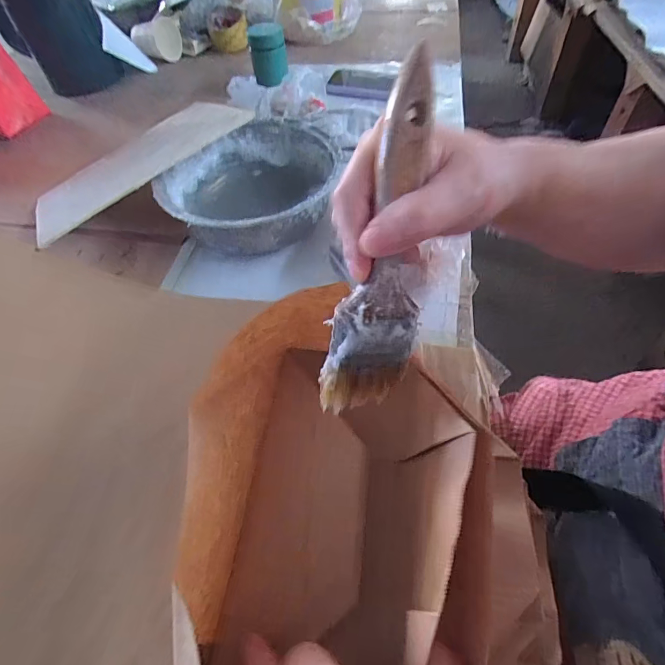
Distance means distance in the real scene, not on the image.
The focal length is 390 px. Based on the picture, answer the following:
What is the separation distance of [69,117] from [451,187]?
2.791 feet

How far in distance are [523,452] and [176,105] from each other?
813 millimetres

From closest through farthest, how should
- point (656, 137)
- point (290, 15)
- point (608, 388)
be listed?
point (656, 137) → point (608, 388) → point (290, 15)

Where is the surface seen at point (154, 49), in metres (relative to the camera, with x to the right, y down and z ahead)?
(-0.382, -0.610, 0.848)

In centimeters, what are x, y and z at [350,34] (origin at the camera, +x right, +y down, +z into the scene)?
(4.1, -68.0, 89.8)

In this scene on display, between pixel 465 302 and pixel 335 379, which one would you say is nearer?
pixel 335 379

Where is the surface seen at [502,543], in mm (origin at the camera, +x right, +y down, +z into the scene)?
(107, 133, 248)

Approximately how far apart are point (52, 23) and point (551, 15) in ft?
6.235

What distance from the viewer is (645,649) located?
23.1 cm

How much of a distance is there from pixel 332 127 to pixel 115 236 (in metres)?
0.352

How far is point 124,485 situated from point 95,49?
0.875 m

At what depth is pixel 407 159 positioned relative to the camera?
0.174 meters

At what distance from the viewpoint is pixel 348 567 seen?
0.778 ft

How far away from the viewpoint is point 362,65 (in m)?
0.765

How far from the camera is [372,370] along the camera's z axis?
22.4cm

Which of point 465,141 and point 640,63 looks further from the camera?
point 640,63

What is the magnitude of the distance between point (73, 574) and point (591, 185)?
1.369ft

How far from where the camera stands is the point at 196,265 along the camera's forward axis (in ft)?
1.563

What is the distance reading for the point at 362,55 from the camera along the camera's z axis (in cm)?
84.7

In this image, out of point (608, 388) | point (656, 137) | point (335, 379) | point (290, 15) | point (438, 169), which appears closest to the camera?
point (438, 169)

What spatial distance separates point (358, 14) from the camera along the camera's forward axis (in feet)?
2.888

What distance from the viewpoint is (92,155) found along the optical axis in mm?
685

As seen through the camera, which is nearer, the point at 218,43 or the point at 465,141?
the point at 465,141
